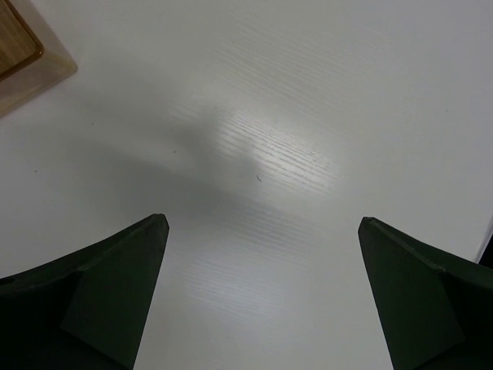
The translucent tan box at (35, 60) sits on which side of the fingers, left or right?
[A] right
[B] left
-> B
Compute the distance along the gripper's forward axis from the finger tips to the translucent tan box.
[A] 9.4 cm
[B] 4.3 cm
-> A
